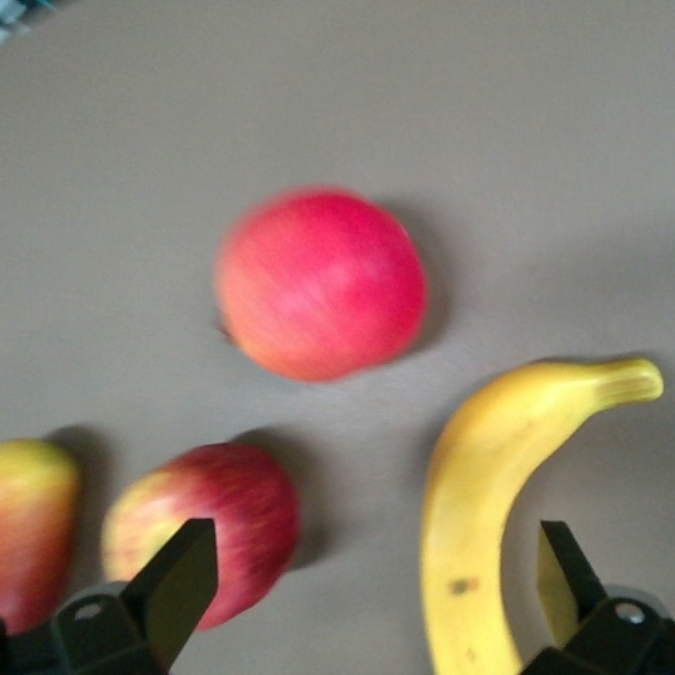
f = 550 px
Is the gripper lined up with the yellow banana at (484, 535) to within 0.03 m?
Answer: no
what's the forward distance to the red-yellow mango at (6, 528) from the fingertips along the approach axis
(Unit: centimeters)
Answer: 7.8 cm
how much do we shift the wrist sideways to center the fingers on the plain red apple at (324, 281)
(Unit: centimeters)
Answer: left 1.8 cm
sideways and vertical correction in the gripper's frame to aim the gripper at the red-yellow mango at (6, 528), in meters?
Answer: left 0.173 m, down 0.028 m
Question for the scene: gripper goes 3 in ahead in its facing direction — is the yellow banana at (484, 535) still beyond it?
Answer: no
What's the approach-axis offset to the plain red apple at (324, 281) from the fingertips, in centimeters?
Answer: 1.9 cm
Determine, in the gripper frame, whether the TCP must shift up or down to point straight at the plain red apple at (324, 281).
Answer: up
